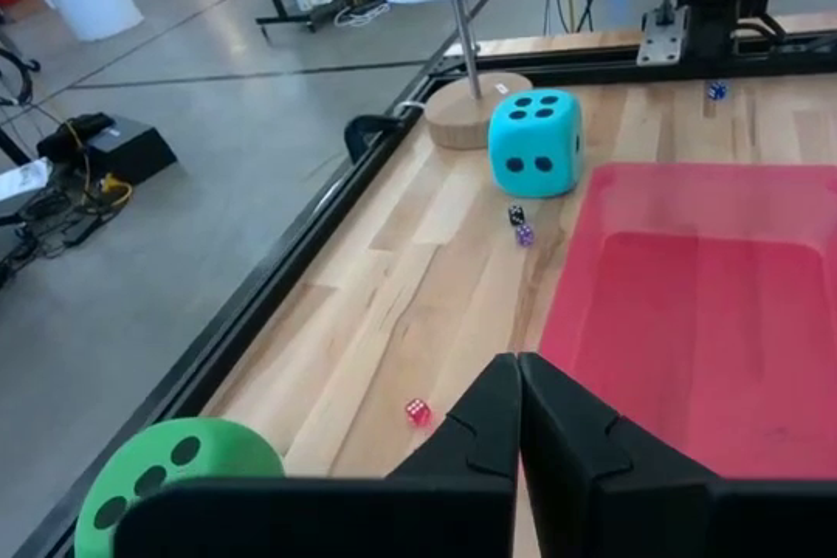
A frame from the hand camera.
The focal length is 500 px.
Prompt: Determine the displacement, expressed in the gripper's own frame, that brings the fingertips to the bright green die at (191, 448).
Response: left: 16.8 cm, down: 12.7 cm, forward: 13.3 cm

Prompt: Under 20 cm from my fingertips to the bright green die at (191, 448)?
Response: no

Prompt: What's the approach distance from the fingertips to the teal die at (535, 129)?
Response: about 38.2 cm

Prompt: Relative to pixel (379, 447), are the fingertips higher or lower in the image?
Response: higher

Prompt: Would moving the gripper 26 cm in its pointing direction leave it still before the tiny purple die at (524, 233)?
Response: yes

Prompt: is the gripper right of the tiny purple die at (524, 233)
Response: no

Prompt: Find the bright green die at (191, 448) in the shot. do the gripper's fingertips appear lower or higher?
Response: higher

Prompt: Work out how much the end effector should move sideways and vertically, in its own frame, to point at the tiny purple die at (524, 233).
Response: right: 3.7 cm, down: 5.9 cm

